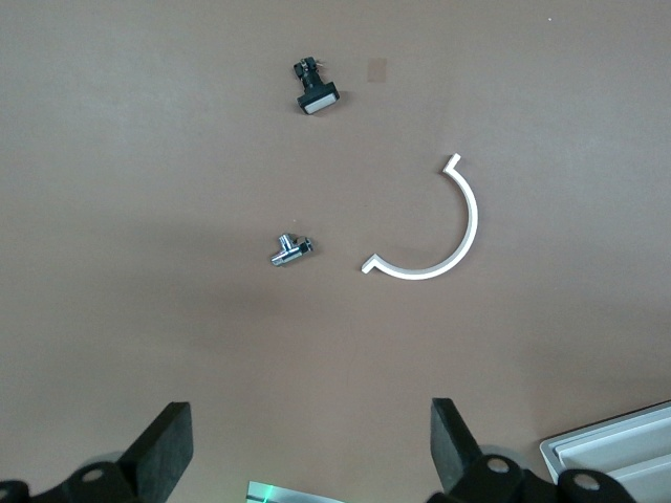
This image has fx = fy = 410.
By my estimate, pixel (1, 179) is 59.2 centimetres from the camera.
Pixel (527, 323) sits 55.4 centimetres from the camera.
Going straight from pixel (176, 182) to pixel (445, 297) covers 40.6 centimetres.
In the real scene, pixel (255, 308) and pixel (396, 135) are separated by 31.1 centimetres, point to point.
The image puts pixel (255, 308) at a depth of 59.0 centimetres.
